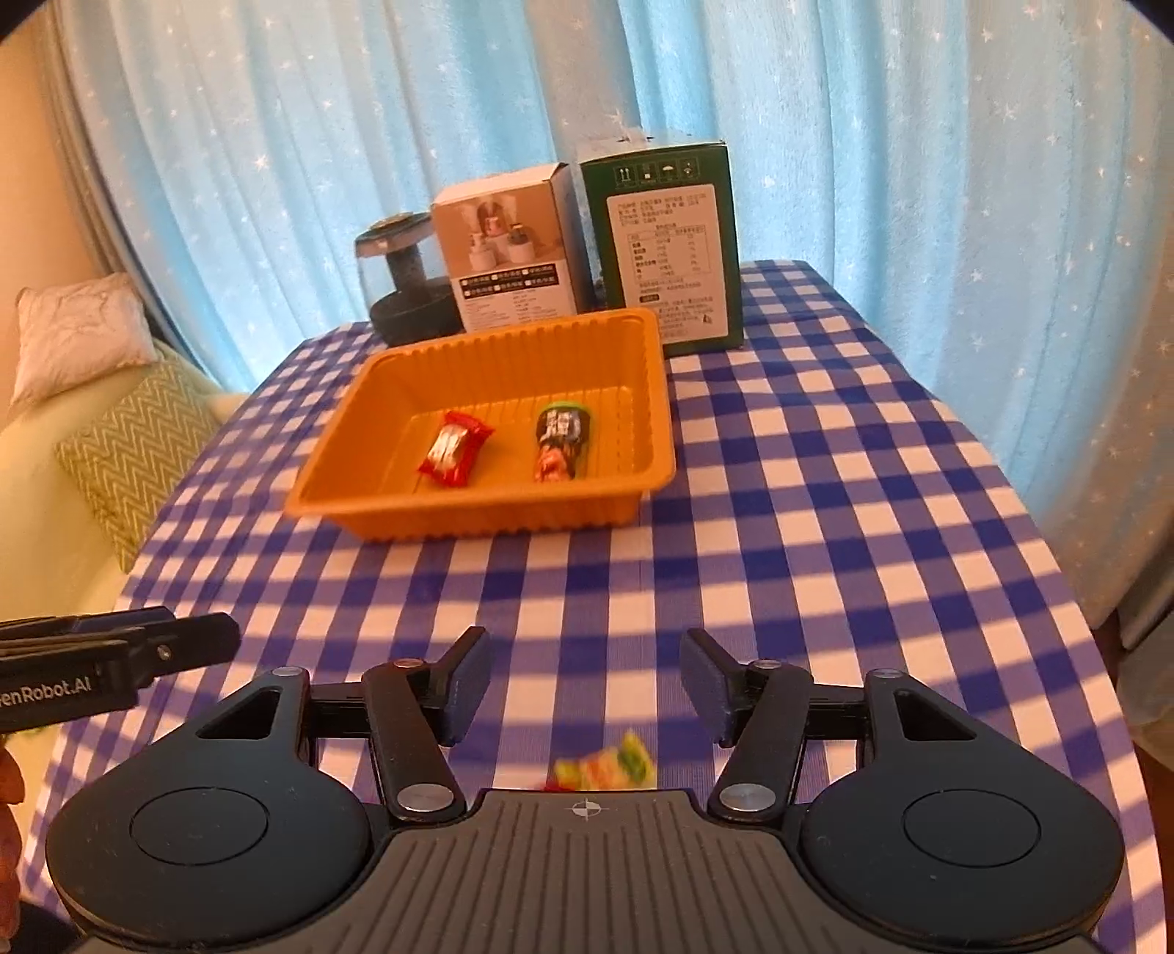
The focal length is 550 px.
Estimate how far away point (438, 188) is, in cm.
77.1
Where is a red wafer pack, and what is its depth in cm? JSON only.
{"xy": [458, 442], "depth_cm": 42.0}
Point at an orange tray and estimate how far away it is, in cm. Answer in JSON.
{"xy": [360, 478], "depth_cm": 43.1}
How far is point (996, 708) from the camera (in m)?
0.220
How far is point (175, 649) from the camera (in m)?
0.139
